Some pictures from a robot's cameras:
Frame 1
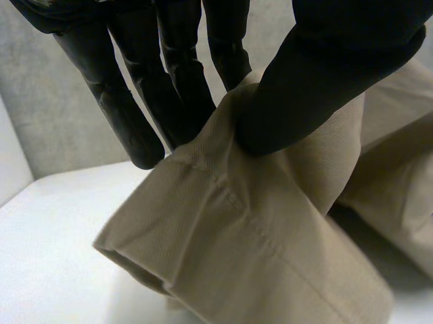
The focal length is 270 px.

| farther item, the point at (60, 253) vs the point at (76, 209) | point at (76, 209) |
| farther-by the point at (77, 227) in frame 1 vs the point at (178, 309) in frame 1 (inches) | 6.6 |
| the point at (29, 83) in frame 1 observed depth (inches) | 24.5 |
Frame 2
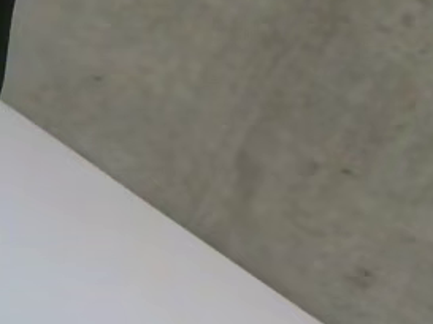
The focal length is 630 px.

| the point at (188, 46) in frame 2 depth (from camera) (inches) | 30.8 |
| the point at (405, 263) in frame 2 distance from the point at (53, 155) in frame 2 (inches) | 17.3 |
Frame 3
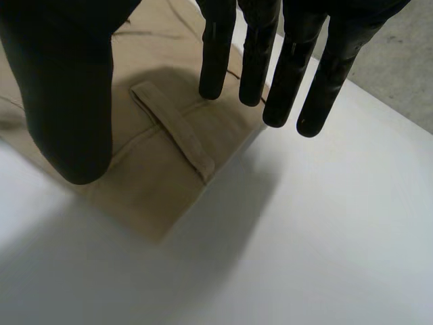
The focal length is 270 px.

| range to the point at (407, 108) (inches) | 23.0 |
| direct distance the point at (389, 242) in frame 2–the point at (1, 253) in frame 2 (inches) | 15.7 |
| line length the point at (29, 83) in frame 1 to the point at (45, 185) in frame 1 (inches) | 9.7 |
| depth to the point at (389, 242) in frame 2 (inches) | 27.7 |
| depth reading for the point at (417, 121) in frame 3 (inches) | 23.1 |
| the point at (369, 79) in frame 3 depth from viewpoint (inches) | 23.2 |
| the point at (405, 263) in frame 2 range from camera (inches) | 27.5 |
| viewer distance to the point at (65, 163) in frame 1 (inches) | 27.4 |
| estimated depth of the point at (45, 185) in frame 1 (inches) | 24.3 |
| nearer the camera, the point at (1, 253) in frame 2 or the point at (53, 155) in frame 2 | point at (1, 253) in frame 2 |
